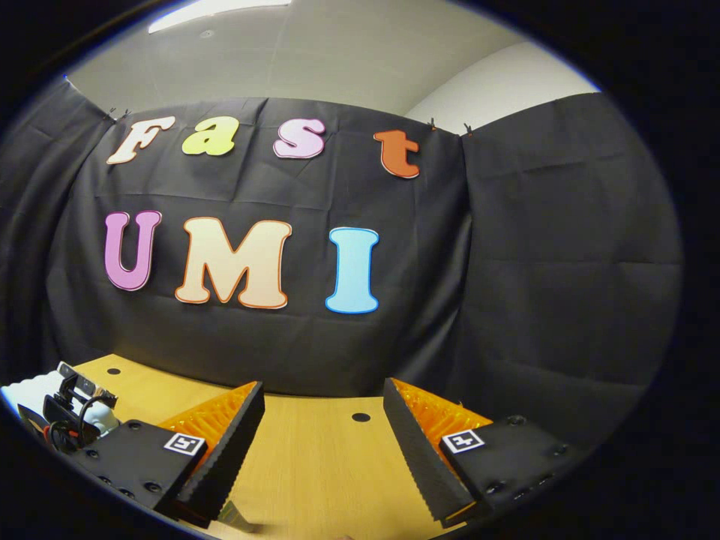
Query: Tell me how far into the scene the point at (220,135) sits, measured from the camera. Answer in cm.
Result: 17 centimetres
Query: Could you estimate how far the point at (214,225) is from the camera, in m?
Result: 0.16 metres
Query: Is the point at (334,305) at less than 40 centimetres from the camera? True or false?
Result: true
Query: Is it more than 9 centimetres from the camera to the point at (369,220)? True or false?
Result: true
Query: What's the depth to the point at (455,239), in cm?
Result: 24 centimetres
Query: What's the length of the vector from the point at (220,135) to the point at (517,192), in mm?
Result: 306 millimetres
